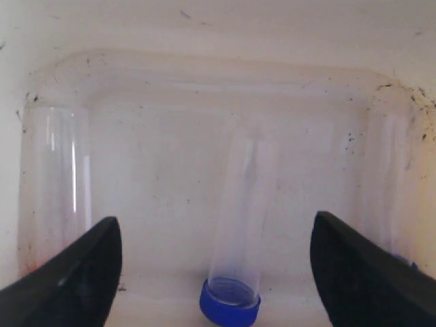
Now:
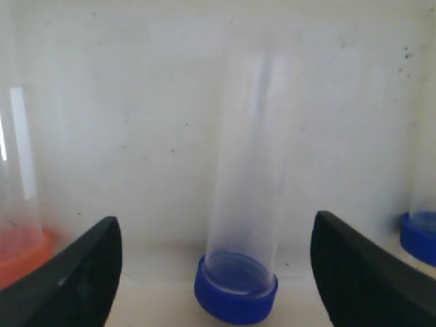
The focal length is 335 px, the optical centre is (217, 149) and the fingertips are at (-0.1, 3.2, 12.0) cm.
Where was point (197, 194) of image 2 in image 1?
[203, 233]
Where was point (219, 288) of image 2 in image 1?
[217, 300]
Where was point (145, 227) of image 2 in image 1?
[163, 257]
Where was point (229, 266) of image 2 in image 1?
[225, 287]
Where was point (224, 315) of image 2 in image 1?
[221, 320]
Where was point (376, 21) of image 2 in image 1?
[329, 116]
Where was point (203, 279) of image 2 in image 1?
[206, 294]
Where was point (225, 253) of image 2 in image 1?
[222, 278]
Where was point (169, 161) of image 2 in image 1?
[185, 208]
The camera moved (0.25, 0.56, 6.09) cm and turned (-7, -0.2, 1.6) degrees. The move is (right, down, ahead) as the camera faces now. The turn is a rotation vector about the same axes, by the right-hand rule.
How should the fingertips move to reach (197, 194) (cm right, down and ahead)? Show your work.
In image 1: (203, 233)
Lens distortion: small
With the camera's turn undone = (203, 233) rotated by (7, 0.2, -1.6) degrees = (206, 191)
Parallax in x = 206 − 197 = 9 px, too small to triangulate
Estimated depth ≈ 14.9 cm
Right of the camera = (x − centre x) × depth / focal length = (197 − 217) × 14.9 / 335 = -0.9 cm
Down from the camera = (y − centre y) × depth / focal length = (194 − 149) × 14.9 / 335 = 2.0 cm
Offset = (right, down, depth) − fingertips = (-0.9, 2.0, 14.9) − (-0.1, 3.2, 12.0) = (-0.8, -1.2, 2.9) cm
Would closing now pinch that exact spot? no
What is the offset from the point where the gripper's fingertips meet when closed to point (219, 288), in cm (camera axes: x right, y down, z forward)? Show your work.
In image 1: (217, 300)
Lens distortion: small
With the camera's turn undone = (217, 300) rotated by (7, 0.2, -1.6) degrees = (222, 253)
Parallax in y = 253 − 288 = -35 px
Pixels from centre = 253 − 149 = 104 px
Depth = (focal length × move down − pixels from centre × move ahead) / parallax = (335 × 0.56 − 104 × 6.09) / (-35) = (187.6 − 633.36) / (-35) = -445.76 / (-35) = 12.7 cm
Right of the camera = (x − centre x) × depth / focal length = (219 − 217) × 12.7 / 335 = 0.1 cm
Down from the camera = (y − centre y) × depth / focal length = (288 − 149) × 12.7 / 335 = 5.3 cm
Offset = (right, down, depth) − fingertips = (0.1, 5.3, 12.7) − (-0.1, 3.2, 12.0) = (0.2, 2.1, 0.7) cm
Would closing now pinch that exact spot? no
